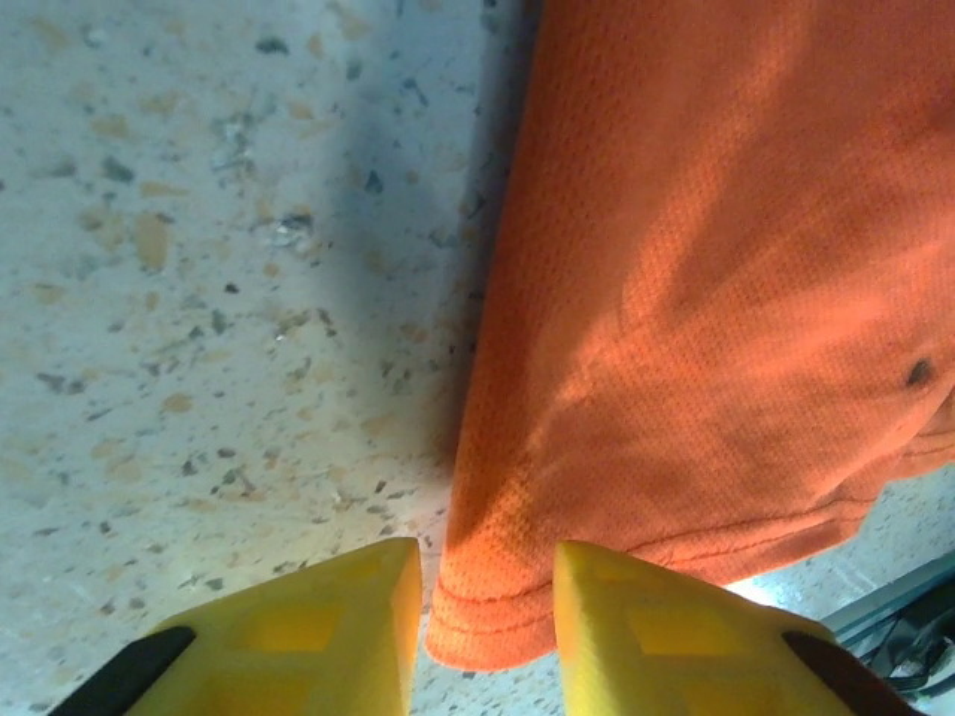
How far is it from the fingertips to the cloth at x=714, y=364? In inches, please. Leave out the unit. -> 2.1
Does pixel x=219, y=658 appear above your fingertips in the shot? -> no
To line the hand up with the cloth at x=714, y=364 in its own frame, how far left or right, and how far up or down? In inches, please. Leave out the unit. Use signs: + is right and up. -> (1.6, 0.9)
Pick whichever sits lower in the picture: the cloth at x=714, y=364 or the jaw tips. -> the jaw tips
